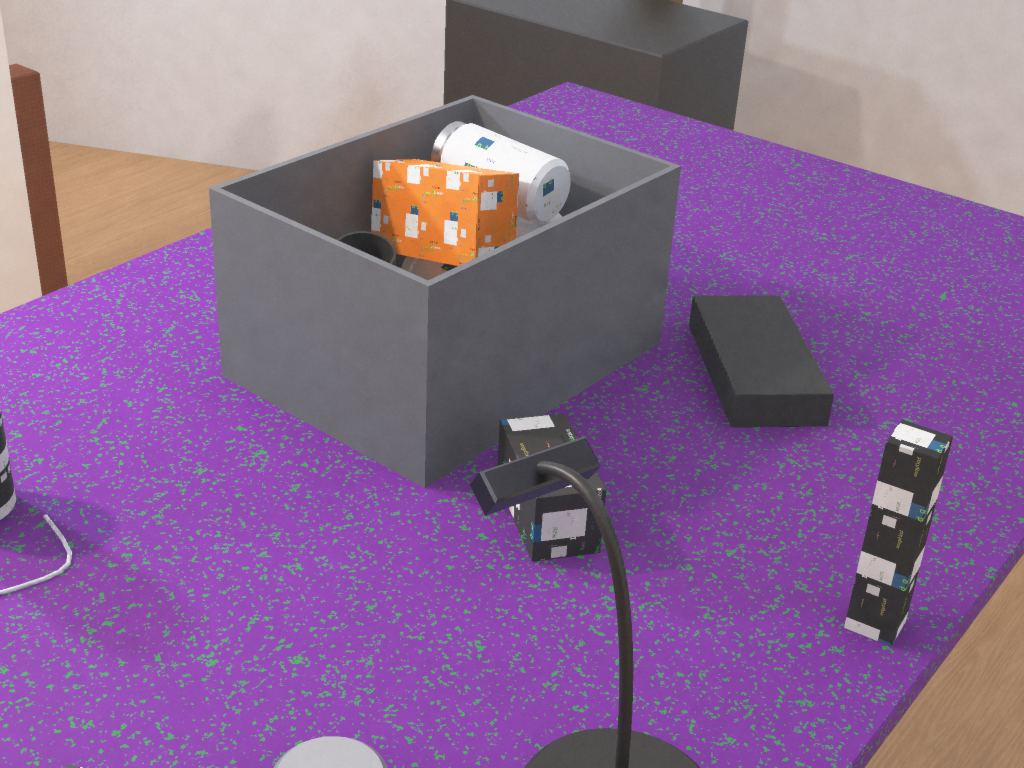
Pixel <206, 316>: more than 70 centimetres from the lens or not? (yes/no)
yes
Depth estimate for the box at <897, 530>, please. Roughly is fine. Spell it out.
one hundred thirteen centimetres
Pixel <639, 255> nearer to the lens than pixel <30, 581>? (yes/no)
no
I want to know how far the jar at <508, 156> is from the camera. Roughly is fine. Spell it out.
one hundred fifty-two centimetres
Of pixel <146, 154> and pixel <360, 398>, which has the smaller depth?
pixel <360, 398>
